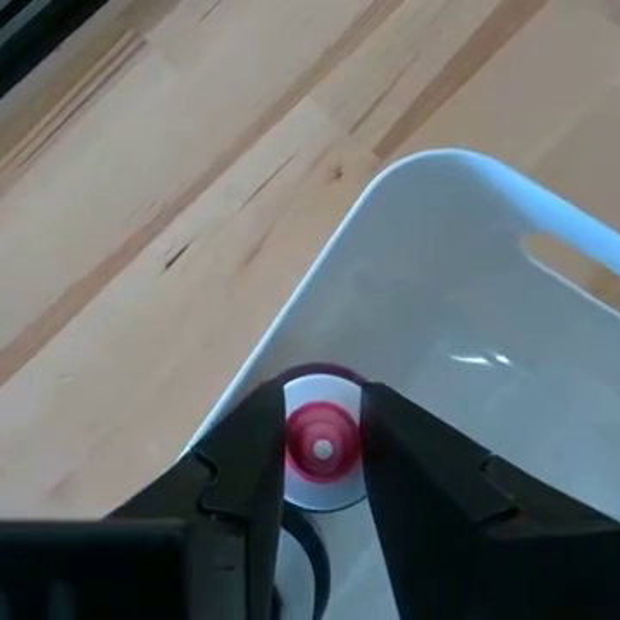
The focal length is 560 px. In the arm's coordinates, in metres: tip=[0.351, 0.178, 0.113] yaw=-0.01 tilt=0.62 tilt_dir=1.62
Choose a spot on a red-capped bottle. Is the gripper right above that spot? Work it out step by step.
Red-capped bottle: pixel (322, 441)
Spot straight below the gripper: (331, 412)
Gap right in the image ~ -0.002 m
Gap up in the image ~ -0.007 m
Image right, in the arm's axes = (cos(yaw), sin(yaw)) = (cos(-0.01), sin(-0.01)) = (1.000, -0.010)
Image up, in the arm's axes = (-sin(yaw), cos(yaw)) = (0.010, 1.000)
Move = gap right * image right + gap up * image up = -0.002 * (1.000, -0.010) + (-0.007) * (0.010, 1.000) = (-0.002, -0.007) m
Target = tip + move = (0.351, 0.178) + (-0.002, -0.007) = (0.349, 0.171) m
Distance to move = sqrt((-0.002)**2 + (-0.007)**2) = 0.007 m
Lined up (within 0.02 m)? 0.007 < 0.02, so yes
